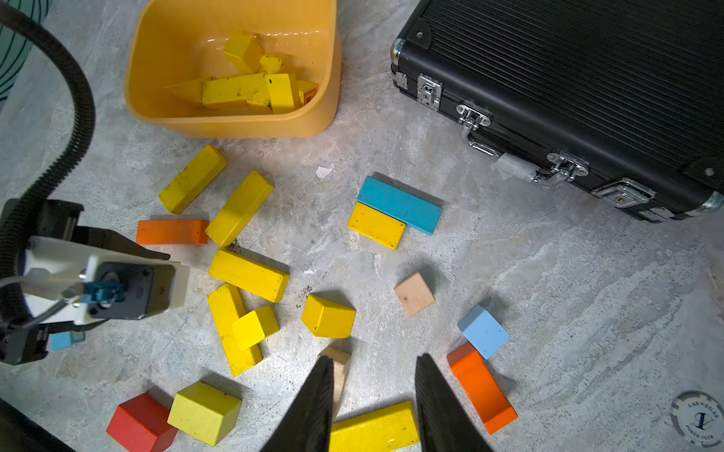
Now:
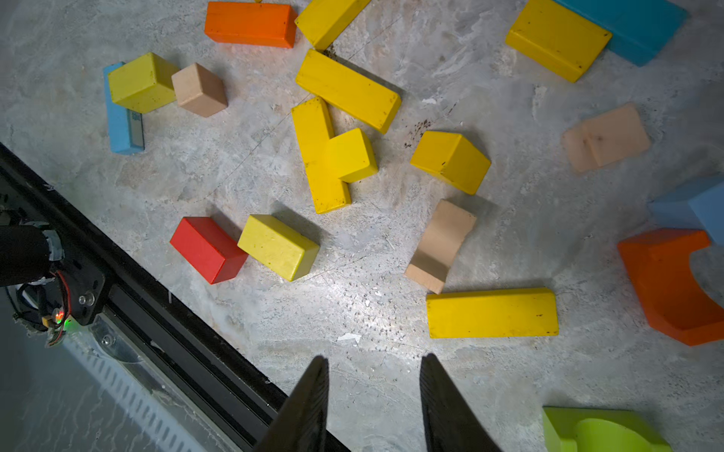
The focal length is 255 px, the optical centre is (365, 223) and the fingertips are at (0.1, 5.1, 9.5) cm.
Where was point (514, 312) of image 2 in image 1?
[387, 430]
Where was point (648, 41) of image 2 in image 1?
[424, 227]
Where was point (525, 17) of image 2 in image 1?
[354, 217]
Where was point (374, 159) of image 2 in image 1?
[274, 323]
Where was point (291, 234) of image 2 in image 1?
[212, 401]
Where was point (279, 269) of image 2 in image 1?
[203, 437]
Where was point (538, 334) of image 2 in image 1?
[406, 444]
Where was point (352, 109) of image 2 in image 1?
[252, 289]
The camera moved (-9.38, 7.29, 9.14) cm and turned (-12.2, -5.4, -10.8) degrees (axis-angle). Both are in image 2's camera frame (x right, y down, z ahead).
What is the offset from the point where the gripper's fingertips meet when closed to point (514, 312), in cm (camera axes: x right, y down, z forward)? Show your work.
In image 1: (387, 430)
Lens distortion: small
Without the rotation = (387, 430) rotated by (12.2, 5.4, 10.8) degrees = (377, 356)
Parallax in x = 377 - 514 = -137 px
Pixels from centre = 377 - 365 = 12 px
Depth = (focal length * move right - pixels from centre * move ahead) / parallax = (255 * (-9.38) - 12 * 9.14) / (-137) = (-2391.9 - 109.68) / (-137) = -2501.58 / (-137) = 18.3 cm
Right of the camera ≈ 10.7 cm
Down from the camera ≈ 5.9 cm
Offset = (right, down, depth) - fingertips = (10.7, 5.9, 18.3) - (0.1, 5.1, 9.5) = (10.6, 0.8, 8.8) cm
Is that point where the fingertips would close? no
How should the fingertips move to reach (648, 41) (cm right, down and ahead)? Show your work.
In image 1: (424, 227)
Lens distortion: small
Without the rotation = (424, 227) rotated by (12.2, 5.4, 10.8) degrees = (454, 186)
Parallax in x = 454 - 648 = -194 px
Pixels from centre = 454 - 365 = 89 px
Depth = (focal length * move right - pixels from centre * move ahead) / parallax = (255 * (-9.38) - 89 * 9.14) / (-194) = (-2391.9 - 813.46) / (-194) = -3205.36 / (-194) = 16.5 cm
Right of the camera ≈ 18.4 cm
Down from the camera ≈ -11.1 cm
Offset = (right, down, depth) - fingertips = (18.4, -11.1, 16.5) - (0.1, 5.1, 9.5) = (18.3, -16.2, 7.0) cm
Is that point where the fingertips would close? no
